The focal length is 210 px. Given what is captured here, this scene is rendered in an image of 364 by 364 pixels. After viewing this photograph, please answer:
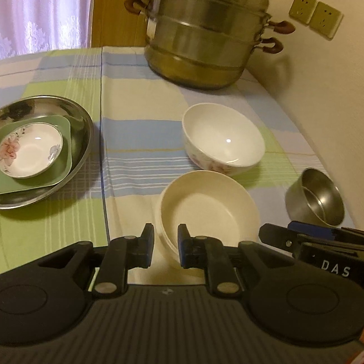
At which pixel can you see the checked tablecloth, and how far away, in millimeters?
(130, 106), 358 millimeters

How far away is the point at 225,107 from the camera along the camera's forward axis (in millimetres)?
315

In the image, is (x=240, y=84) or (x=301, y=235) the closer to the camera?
(x=301, y=235)

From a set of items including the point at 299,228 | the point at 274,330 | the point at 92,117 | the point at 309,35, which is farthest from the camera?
the point at 309,35

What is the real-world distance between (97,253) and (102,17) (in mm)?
617

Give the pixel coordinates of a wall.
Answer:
(340, 98)

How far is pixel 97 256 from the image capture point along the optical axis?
88 millimetres

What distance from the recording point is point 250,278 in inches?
2.89

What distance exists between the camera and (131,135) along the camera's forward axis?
318mm

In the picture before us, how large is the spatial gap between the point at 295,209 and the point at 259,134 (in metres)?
0.129

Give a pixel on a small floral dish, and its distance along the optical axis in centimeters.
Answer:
(31,151), 24.6 centimeters

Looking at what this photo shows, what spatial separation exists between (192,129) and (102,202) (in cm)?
16.0

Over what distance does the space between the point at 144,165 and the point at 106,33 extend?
18.52 inches

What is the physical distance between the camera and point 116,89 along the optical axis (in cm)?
37.9

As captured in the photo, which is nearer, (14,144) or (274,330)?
(274,330)

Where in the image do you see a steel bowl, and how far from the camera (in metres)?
(315, 198), 0.338 metres

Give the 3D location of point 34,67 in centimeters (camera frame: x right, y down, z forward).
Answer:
(-36.7, -29.0, 37.1)

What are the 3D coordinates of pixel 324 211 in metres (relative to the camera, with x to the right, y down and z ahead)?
(0.268, 0.056, 0.322)

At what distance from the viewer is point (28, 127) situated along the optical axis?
9.72 inches

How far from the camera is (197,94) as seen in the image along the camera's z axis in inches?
17.17

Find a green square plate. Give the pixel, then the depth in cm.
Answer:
(5,185), 20.7 cm

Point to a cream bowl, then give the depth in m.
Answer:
(207,204), 0.253 m

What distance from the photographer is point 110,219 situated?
0.234m
